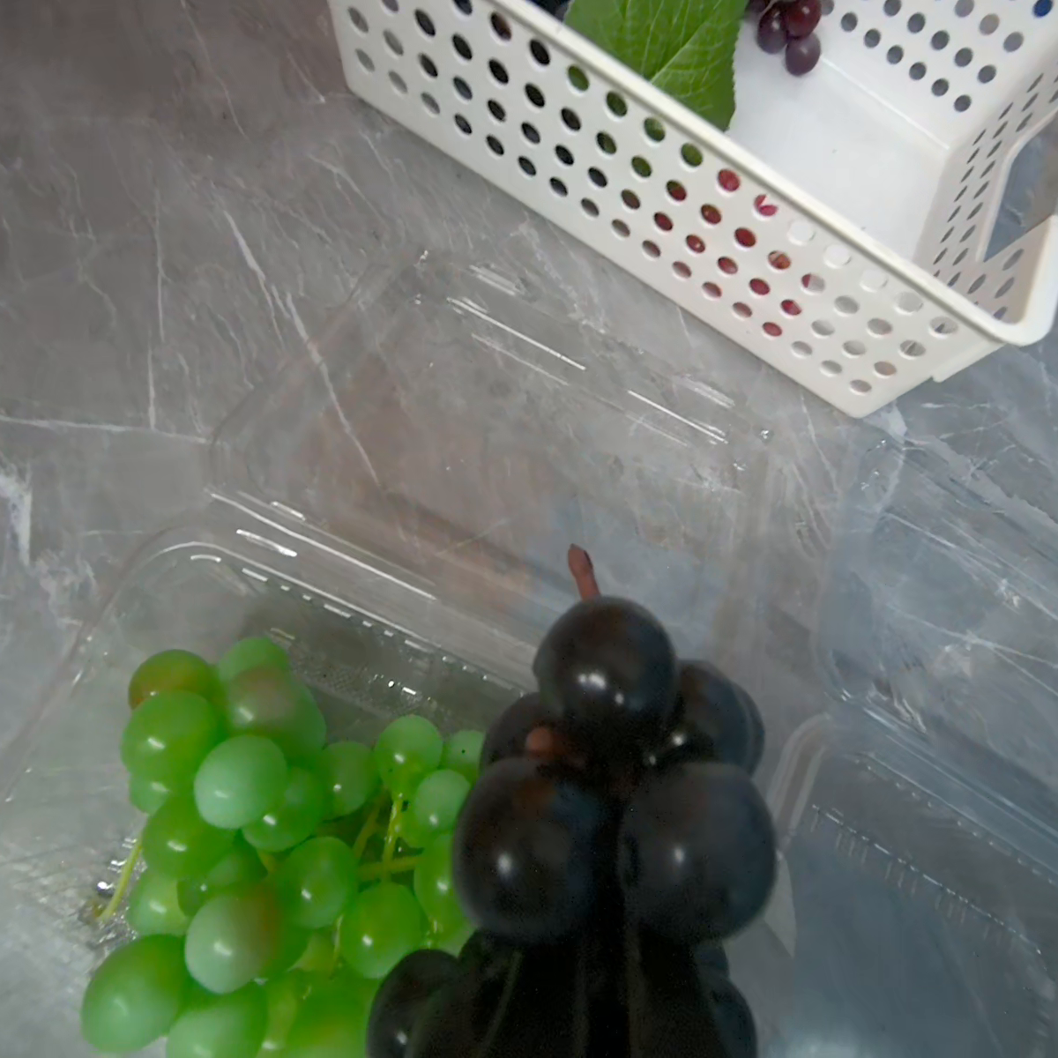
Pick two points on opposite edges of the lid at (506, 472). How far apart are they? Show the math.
Physical size ≈ 19.2 cm
Edges: (287, 369), (735, 581)
Apparent size = √((735 − 287)² + (581 − 369)²) = 496 px
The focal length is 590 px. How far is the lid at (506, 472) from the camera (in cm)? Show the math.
Distance from the camera = focal length × physical size ÷ apparent size = 590 × 19.2 ÷ 496 = 22.8 cm
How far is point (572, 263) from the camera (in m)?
0.268
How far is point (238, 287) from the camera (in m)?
0.229
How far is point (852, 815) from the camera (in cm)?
23.2
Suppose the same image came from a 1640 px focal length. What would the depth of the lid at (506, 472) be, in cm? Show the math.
Distance from the camera = focal length × physical size ÷ apparent size = 1640 × 19.2 ÷ 496 = 63.5 cm
